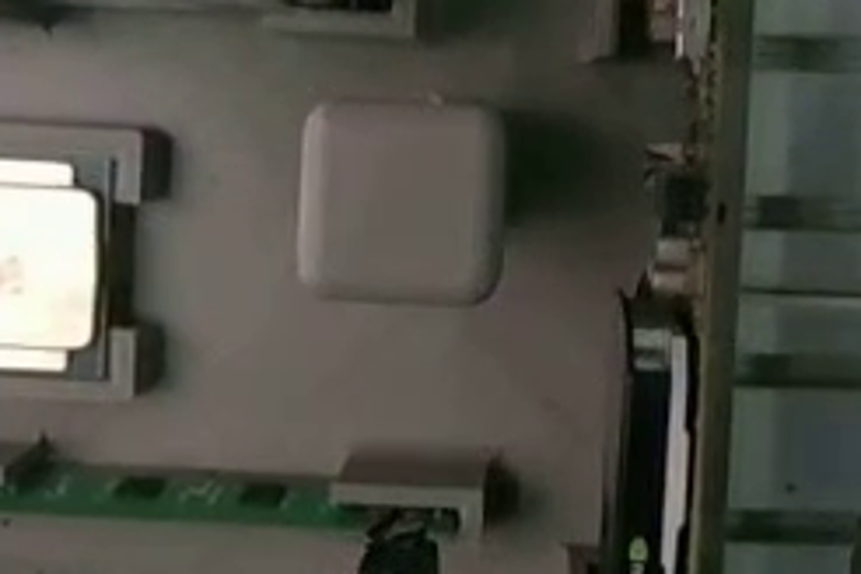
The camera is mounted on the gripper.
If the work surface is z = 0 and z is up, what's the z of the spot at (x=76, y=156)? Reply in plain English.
Relative to the work surface, the height of the spot at (x=76, y=156) is 1.8 cm.
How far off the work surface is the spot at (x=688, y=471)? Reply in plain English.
Measured up from the work surface, the spot at (x=688, y=471) is at 8.2 cm.
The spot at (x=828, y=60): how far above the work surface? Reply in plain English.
The spot at (x=828, y=60) is 0.0 cm above the work surface.
